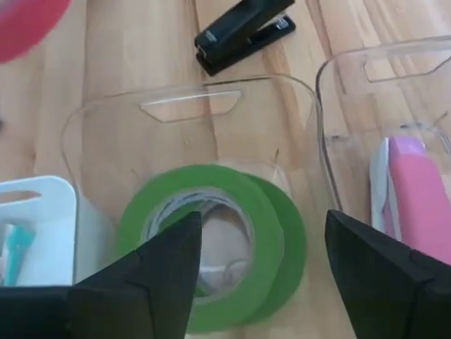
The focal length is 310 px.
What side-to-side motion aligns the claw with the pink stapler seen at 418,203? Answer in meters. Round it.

It's 0.12 meters to the right.

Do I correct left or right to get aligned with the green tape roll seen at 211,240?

Left.

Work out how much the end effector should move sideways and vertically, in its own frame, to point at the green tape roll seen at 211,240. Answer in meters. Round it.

Shift 0.03 meters to the left and 0.10 meters down.

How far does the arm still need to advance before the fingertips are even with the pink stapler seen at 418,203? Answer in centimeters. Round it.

Looks like 10 centimeters.

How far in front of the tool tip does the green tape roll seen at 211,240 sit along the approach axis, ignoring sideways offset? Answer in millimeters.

137 millimeters along the approach axis.

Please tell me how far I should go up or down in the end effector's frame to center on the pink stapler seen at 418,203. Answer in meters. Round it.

The gripper's vertical error to the pink stapler seen at 418,203, expressed in its own frame, is 0.04 meters down.

